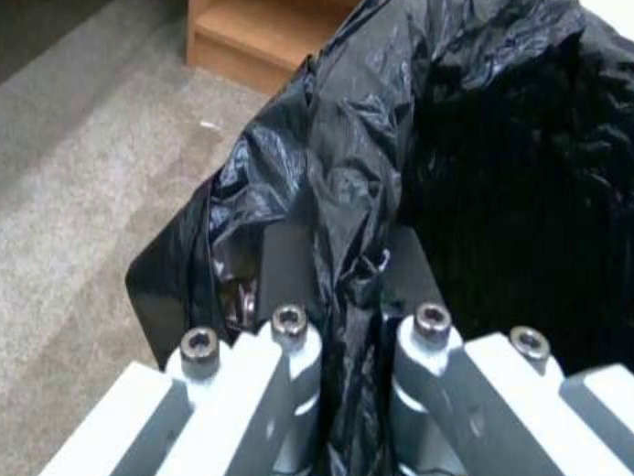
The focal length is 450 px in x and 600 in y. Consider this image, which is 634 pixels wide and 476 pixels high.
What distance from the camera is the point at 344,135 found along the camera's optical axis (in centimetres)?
13.3

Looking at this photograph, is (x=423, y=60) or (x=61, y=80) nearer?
(x=423, y=60)

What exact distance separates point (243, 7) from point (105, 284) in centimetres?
53.8

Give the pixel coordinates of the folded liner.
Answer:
[493, 116]

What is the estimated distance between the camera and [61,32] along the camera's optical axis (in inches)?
31.10

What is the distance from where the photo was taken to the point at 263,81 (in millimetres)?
811

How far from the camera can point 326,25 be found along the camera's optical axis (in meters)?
0.91

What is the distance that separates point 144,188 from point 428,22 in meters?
0.53

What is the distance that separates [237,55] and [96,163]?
1.001 ft

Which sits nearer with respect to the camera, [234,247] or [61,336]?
[234,247]

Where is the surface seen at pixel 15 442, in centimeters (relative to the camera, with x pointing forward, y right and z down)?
(38.6, -27.1, 13.8)

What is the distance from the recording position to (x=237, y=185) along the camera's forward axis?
14.0cm

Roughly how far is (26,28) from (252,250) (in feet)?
2.85

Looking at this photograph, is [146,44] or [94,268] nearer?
[94,268]

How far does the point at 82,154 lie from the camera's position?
619mm

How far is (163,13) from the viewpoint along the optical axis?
0.92 metres

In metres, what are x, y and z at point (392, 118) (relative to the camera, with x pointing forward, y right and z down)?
(0.139, 0.023, -0.028)

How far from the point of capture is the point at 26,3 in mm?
822
